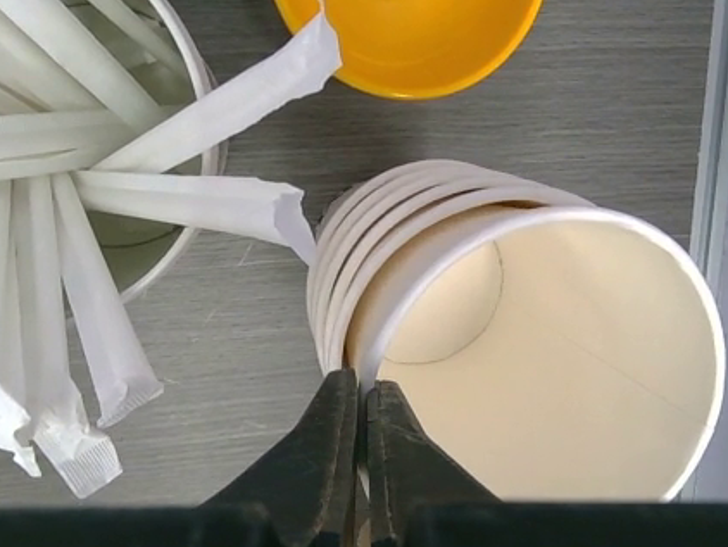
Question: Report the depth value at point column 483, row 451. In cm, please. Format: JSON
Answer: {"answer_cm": 19.6}

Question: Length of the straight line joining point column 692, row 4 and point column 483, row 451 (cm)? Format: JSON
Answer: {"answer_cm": 27.4}

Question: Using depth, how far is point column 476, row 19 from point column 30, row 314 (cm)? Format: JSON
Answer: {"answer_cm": 21.3}

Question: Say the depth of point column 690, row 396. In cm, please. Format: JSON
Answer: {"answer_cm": 15.8}

